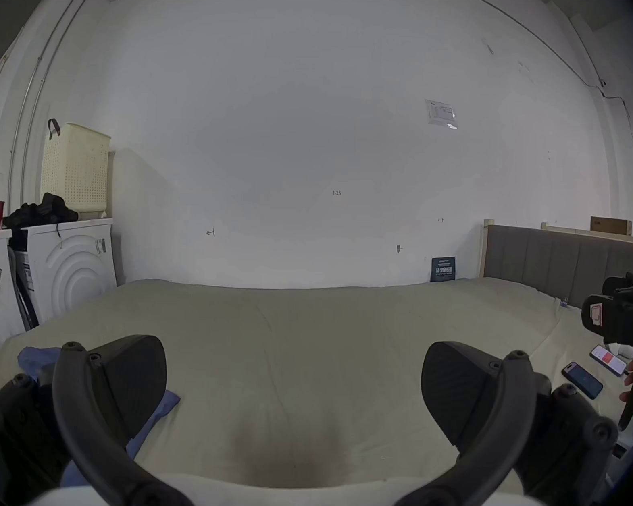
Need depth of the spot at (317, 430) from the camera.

approximately 31.4 cm

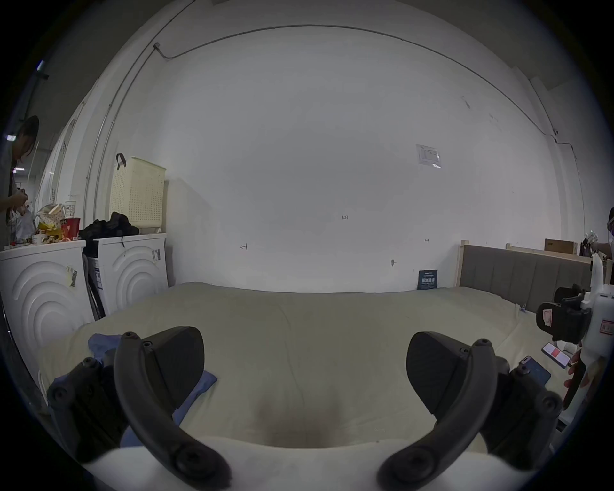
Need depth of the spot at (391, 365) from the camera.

approximately 39.5 cm

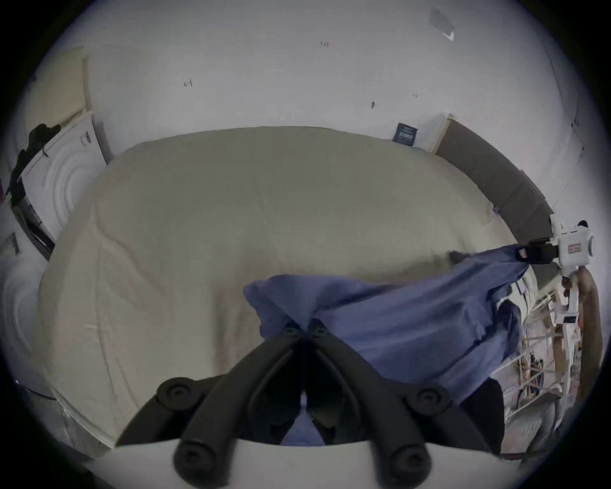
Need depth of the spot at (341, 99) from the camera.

approximately 73.6 cm

